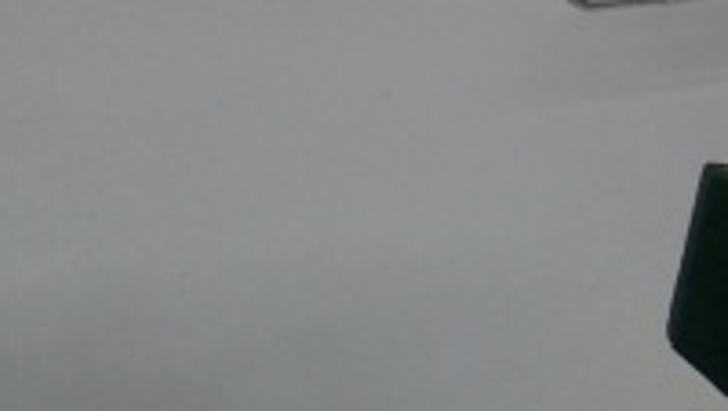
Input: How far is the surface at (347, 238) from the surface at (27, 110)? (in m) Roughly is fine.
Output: about 0.09 m
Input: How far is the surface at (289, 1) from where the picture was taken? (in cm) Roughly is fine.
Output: about 26 cm
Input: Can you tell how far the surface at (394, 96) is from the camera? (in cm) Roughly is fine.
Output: about 25 cm
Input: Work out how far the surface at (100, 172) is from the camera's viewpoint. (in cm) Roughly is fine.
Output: about 20 cm
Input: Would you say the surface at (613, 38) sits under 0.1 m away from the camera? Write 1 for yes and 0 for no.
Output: 0
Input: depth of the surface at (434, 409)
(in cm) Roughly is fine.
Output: about 19 cm
